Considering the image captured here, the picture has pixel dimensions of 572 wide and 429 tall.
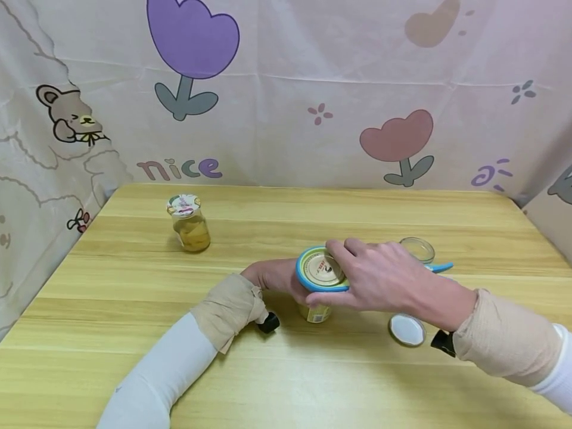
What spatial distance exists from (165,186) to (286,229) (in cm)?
34.6

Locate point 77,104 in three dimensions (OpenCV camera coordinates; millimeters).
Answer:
(-388, -228, 498)

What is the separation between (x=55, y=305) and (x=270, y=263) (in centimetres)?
37.4

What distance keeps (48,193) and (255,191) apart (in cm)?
41.5

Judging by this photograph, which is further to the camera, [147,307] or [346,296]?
[147,307]

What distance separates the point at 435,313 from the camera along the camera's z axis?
0.299m

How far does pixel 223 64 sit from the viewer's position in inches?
18.44

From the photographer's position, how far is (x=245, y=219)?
614 mm

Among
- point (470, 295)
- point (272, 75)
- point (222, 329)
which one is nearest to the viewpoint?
point (470, 295)

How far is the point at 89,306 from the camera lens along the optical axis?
0.453m

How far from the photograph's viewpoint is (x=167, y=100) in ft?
1.706

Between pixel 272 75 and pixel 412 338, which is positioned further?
pixel 272 75

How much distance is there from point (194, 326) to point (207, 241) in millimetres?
220

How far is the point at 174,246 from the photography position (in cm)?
56.2

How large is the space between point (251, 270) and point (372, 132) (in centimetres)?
40.2

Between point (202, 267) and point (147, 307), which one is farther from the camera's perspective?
point (202, 267)

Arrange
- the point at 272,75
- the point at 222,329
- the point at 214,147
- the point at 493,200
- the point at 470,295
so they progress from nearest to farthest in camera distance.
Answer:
the point at 470,295
the point at 222,329
the point at 272,75
the point at 214,147
the point at 493,200

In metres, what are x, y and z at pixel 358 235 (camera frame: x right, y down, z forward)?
(0.153, 0.049, 0.590)

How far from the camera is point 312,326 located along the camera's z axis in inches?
17.49

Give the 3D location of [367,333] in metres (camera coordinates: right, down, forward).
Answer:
(0.128, 0.210, 0.444)

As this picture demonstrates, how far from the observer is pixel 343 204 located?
2.154 ft

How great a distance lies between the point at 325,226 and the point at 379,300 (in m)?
0.295

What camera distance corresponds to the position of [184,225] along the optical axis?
504 millimetres
